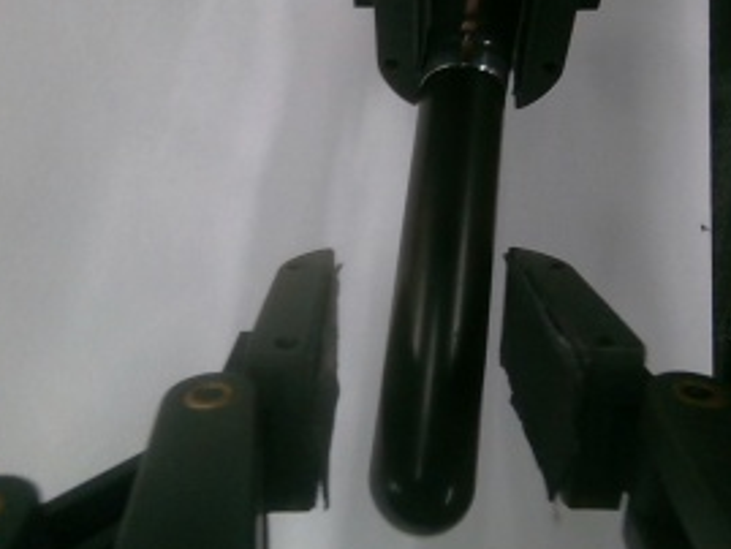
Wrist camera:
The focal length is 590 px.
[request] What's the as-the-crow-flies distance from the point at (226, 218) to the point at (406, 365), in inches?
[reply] 3 in
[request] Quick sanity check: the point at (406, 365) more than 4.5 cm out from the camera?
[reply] yes
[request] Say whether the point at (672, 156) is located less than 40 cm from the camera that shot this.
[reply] yes
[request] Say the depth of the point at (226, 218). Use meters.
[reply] 0.16 m
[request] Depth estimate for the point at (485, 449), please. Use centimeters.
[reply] 15 cm
